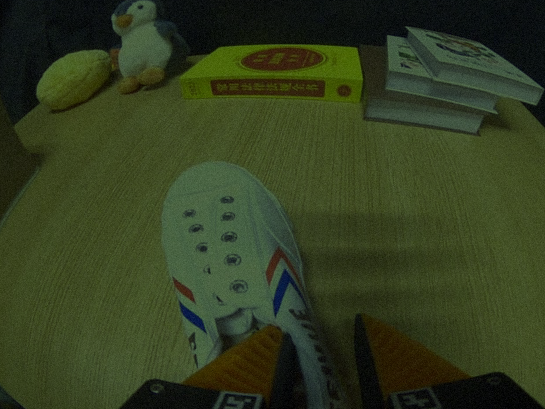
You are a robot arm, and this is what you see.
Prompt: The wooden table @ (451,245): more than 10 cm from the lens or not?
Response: yes

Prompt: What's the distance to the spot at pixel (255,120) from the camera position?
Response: About 33.4 cm.

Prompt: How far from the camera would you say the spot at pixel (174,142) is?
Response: Around 31.6 cm.

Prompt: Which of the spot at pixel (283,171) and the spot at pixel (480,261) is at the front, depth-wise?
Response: Closer: the spot at pixel (480,261)

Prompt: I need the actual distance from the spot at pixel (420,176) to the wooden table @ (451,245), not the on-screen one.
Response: I get 8.8 cm.

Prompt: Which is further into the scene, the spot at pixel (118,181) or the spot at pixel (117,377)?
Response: My answer is the spot at pixel (118,181).

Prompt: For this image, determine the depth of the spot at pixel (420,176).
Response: 24.9 cm, roughly.

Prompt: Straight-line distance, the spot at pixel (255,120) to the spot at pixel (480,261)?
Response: That's roughly 29.1 cm.

